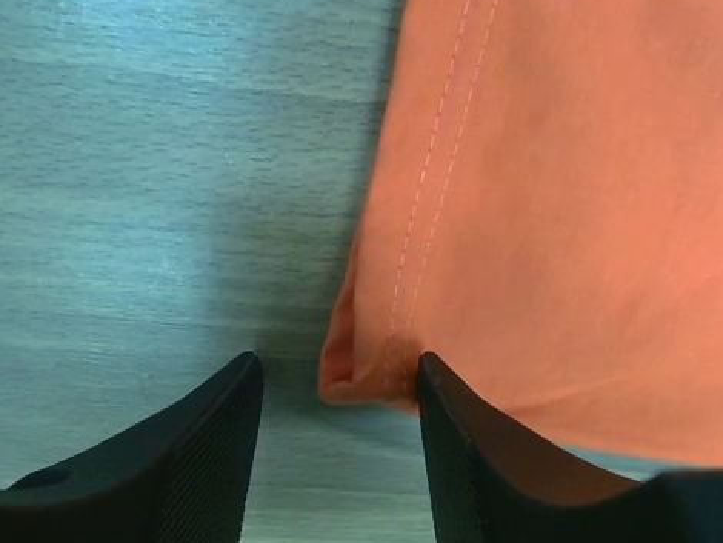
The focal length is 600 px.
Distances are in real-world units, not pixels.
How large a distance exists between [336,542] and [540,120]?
12.7 cm

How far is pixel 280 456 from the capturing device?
0.529 feet

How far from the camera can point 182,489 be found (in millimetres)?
87

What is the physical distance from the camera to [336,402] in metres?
0.153

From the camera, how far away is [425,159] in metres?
0.136

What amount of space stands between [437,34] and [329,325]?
0.071 m

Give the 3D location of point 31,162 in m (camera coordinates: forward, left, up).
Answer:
(0.133, 0.073, 0.024)

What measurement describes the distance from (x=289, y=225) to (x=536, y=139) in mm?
59

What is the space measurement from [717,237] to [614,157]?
0.035 metres

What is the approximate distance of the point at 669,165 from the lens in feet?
0.460

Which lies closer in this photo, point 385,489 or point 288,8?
point 288,8

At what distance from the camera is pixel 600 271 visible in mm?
147

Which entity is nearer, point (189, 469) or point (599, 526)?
point (599, 526)

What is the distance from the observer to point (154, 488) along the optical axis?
0.076m

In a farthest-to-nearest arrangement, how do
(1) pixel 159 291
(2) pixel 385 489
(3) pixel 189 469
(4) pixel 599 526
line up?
(2) pixel 385 489, (1) pixel 159 291, (3) pixel 189 469, (4) pixel 599 526

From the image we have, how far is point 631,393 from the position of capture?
0.157 m

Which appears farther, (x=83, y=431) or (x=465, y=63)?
(x=83, y=431)

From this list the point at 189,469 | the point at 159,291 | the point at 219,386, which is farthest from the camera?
the point at 159,291

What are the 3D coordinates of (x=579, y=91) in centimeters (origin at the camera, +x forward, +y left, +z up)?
(13.4, -4.8, 4.0)

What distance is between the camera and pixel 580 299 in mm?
149

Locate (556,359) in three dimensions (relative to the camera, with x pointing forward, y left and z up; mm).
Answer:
(153, -50, -22)

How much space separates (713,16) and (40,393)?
179 mm
